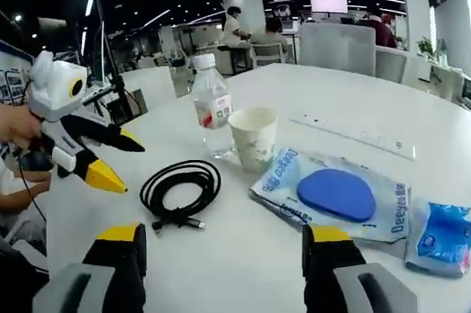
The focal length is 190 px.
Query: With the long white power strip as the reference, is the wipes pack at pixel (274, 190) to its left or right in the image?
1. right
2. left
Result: 2
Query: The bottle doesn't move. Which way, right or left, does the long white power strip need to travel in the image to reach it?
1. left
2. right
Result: 1
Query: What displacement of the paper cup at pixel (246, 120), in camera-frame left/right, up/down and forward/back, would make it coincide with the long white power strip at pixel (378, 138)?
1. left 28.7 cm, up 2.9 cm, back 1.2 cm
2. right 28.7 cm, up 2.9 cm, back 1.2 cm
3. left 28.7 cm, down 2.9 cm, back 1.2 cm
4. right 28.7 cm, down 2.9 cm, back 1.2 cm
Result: 4
